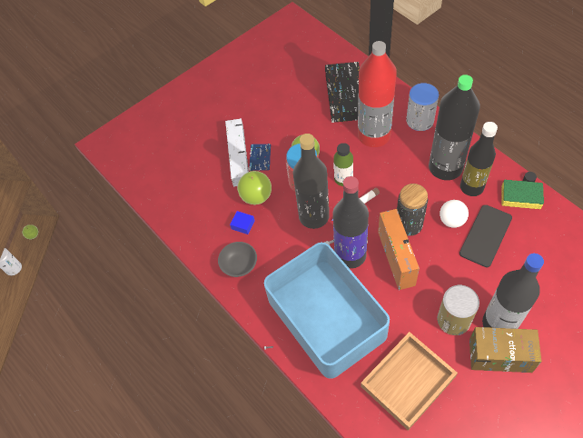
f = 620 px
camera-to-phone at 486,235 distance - 1.45 m
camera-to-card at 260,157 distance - 1.64 m
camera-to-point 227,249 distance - 1.48 m
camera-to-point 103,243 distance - 2.56 m
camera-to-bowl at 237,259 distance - 1.48 m
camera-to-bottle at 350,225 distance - 1.29 m
